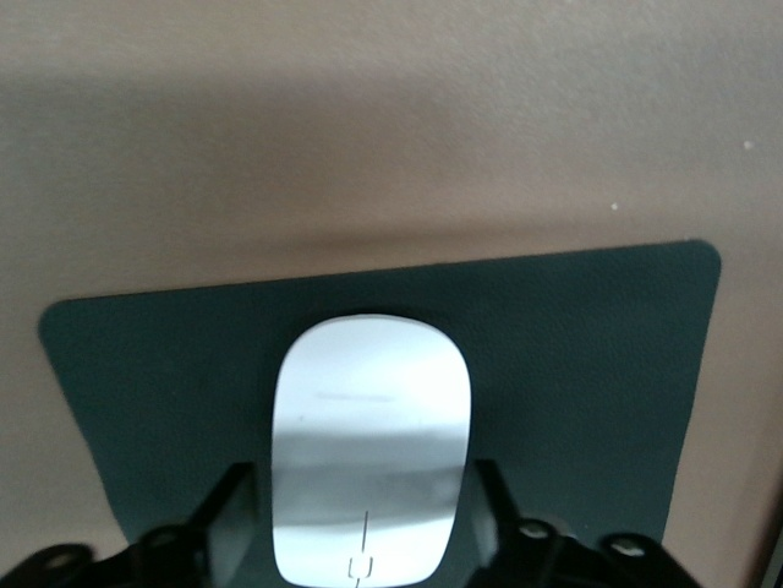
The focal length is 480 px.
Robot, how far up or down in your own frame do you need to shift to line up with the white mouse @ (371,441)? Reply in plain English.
The up/down move of the end effector in its own frame that lines it up with the white mouse @ (371,441) is 0.8 in up.
